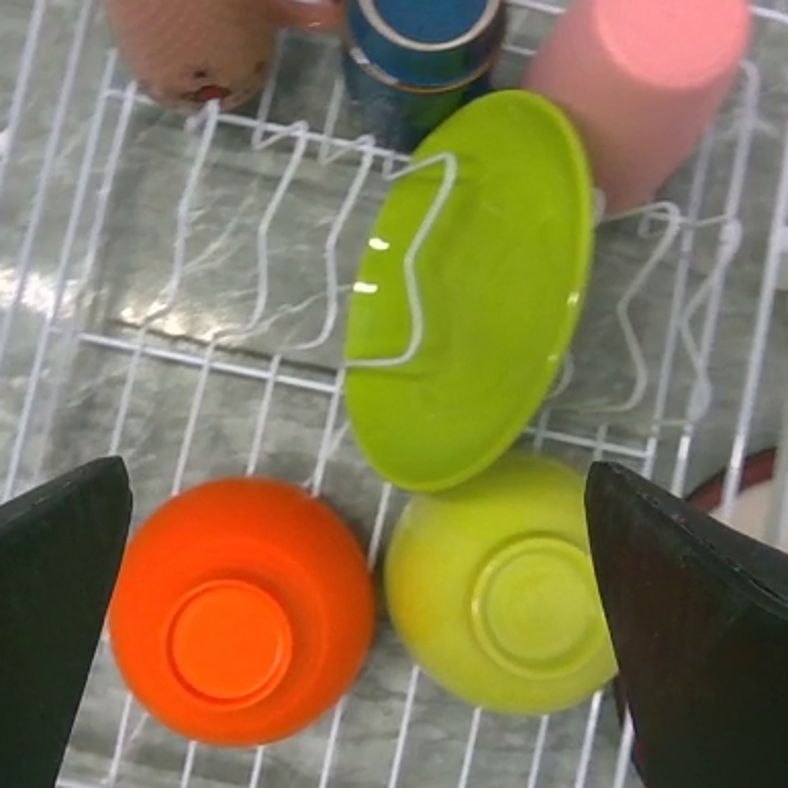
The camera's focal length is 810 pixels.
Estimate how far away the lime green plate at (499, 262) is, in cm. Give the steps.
Real size: about 14.7 cm
Opposite edges: (403, 487), (534, 94)
Size in pixels = sqrt((534 - 403)^2 + (487 - 94)^2) = 414 px
Depth = focal length * real size / size in pixels = 810 * 14.7 / 414 = 28.8 cm
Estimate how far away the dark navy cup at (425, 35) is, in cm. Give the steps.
Real size: about 5.8 cm
Opposite edges: (346, 35), (503, 35)
Size in pixels = 503 - 346 = 157 px
Depth = focal length * real size / size in pixels = 810 * 5.8 / 157 = 29.9 cm
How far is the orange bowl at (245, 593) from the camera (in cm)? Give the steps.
Real size: about 10.3 cm
Opposite edges: (242, 478), (242, 744)
Size in pixels = 744 - 478 = 266 px
Depth = focal length * real size / size in pixels = 810 * 10.3 / 266 = 31.4 cm
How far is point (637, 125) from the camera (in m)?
0.276
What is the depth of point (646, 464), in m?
0.379
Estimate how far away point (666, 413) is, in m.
0.385
